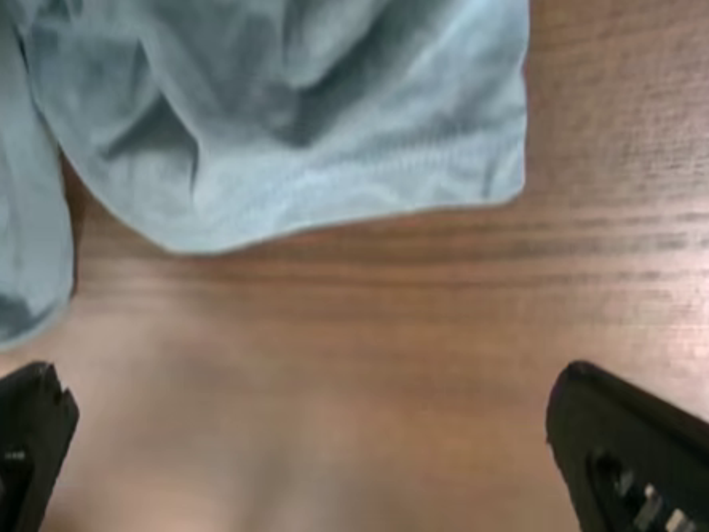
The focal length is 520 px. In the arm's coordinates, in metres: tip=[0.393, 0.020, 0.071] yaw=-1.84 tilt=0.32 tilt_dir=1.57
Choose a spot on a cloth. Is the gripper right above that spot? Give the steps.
Cloth: pixel (272, 104)
Spot straight below the gripper: (391, 239)
Offset right in the image ≈ -0.030 m
Offset up in the image ≈ 0.047 m
Image right, in the arm's axes = (cos(yaw), sin(yaw)) = (cos(-1.84), sin(-1.84)) = (-0.266, -0.964)
Image up, in the arm's axes = (-sin(yaw), cos(yaw)) = (0.964, -0.266)
Move = offset right × image right + offset up × image up = -0.030 × (-0.266, -0.964) + 0.047 × (0.964, -0.266) = (0.053, 0.016) m
Target = tip + move = (0.393, 0.020) + (0.053, 0.016) = (0.446, 0.036) m
Distance to move = √(0.053² + 0.016²) = 0.055 m
Lined up (within 0.02 m)? 0.055 ≥ 0.02, so no
